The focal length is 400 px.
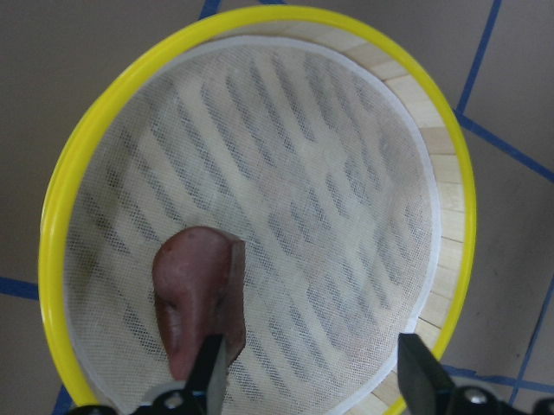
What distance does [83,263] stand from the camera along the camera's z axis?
6.81 inches

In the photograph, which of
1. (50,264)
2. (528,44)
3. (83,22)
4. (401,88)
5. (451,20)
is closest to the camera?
(50,264)

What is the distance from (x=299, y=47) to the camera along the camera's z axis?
20.0 centimetres

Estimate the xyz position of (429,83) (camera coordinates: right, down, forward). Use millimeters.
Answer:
(76, -63, 205)

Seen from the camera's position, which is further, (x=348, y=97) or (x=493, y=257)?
(x=493, y=257)

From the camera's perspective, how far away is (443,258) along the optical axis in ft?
0.799

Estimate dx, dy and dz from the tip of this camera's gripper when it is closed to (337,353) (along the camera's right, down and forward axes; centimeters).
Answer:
(2.3, 3.2, 8.6)

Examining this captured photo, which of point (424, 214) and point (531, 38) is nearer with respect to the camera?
point (424, 214)

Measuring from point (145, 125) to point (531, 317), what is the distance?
19.43 inches

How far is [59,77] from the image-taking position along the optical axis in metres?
0.240

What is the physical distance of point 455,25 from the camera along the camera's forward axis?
361 mm

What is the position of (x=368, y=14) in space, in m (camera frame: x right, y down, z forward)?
(0.070, -0.155, 0.322)

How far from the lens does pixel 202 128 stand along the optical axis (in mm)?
192

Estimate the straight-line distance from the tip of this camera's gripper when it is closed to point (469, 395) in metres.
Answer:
0.067

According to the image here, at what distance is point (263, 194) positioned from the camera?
0.693 feet

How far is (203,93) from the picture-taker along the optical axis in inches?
7.43

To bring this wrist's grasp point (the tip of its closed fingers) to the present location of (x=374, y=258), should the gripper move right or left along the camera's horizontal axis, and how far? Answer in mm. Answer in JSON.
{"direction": "right", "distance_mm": 46}

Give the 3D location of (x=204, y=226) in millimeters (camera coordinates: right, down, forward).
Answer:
(-37, 10, 195)

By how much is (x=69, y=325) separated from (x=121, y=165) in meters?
0.072

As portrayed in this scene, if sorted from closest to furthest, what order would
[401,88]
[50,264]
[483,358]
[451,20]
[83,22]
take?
[50,264], [401,88], [83,22], [451,20], [483,358]

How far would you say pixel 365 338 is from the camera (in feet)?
0.836

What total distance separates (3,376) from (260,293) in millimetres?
176

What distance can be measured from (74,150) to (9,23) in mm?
147

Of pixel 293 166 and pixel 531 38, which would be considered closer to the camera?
pixel 293 166

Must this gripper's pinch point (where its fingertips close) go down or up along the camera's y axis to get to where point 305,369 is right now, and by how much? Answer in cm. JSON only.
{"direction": "down", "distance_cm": 3.9}

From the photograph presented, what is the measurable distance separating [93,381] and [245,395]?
0.271 ft

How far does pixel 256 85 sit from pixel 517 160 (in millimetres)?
343
